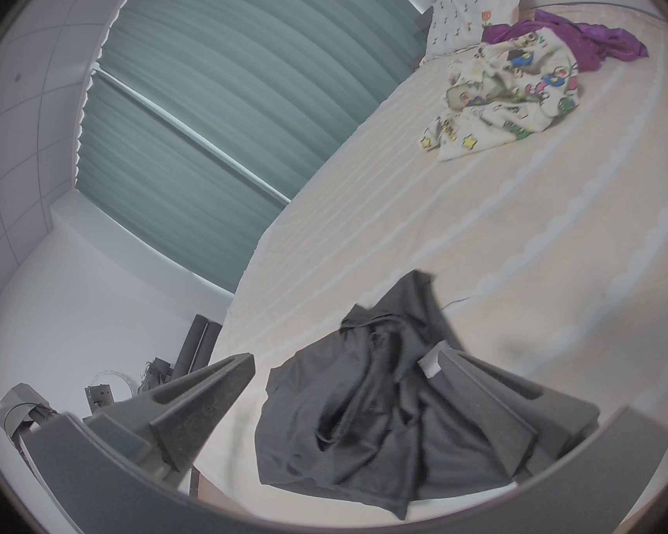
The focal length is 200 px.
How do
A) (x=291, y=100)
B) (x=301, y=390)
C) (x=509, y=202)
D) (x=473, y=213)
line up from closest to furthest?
1. (x=509, y=202)
2. (x=473, y=213)
3. (x=301, y=390)
4. (x=291, y=100)

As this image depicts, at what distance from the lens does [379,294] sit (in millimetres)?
257

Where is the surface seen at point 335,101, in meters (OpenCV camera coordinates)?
(0.000, -1.158, 1.151)

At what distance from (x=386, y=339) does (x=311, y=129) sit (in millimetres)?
1554

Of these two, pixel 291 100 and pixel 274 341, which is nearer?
pixel 274 341

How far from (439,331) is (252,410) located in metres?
0.39

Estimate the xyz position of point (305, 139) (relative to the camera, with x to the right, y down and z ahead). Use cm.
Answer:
(-22.2, -94.8, 133.7)

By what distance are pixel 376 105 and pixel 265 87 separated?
80.5 cm

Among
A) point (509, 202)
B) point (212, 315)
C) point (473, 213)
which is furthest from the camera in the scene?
point (212, 315)

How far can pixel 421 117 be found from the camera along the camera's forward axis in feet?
1.41

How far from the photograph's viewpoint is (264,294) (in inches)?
25.95

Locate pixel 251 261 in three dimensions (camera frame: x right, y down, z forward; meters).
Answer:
(-0.550, -0.034, 1.289)

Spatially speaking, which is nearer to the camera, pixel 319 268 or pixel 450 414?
pixel 450 414

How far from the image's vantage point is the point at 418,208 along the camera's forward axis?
0.28 meters

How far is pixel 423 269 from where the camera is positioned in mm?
220

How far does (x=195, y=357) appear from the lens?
1810 millimetres

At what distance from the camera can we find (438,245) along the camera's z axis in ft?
0.72

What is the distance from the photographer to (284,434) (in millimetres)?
220

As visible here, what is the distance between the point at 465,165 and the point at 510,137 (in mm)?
76

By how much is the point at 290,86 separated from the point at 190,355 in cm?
256.7

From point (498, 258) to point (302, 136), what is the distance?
1.56m

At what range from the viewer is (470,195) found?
210mm
